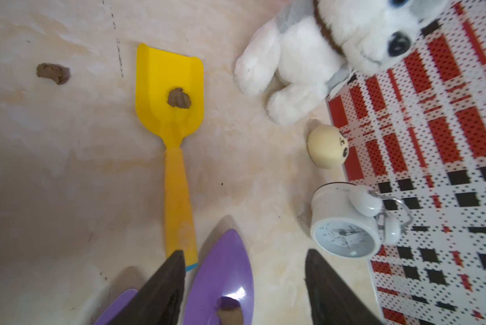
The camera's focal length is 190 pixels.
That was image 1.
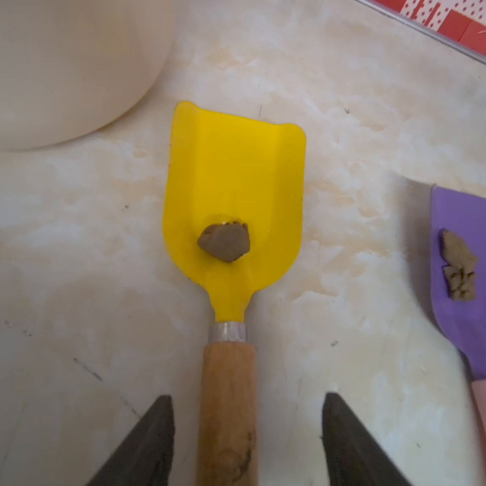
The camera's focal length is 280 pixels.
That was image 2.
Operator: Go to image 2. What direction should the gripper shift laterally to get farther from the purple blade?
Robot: Left
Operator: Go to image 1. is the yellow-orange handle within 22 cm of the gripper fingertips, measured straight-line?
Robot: Yes
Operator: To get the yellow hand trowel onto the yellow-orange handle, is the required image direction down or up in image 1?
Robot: Down
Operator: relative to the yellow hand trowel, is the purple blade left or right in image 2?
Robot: Right
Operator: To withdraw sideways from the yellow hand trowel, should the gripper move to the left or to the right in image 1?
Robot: Right
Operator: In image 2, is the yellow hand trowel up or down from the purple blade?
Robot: Up
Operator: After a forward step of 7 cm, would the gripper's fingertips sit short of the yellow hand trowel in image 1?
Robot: Yes
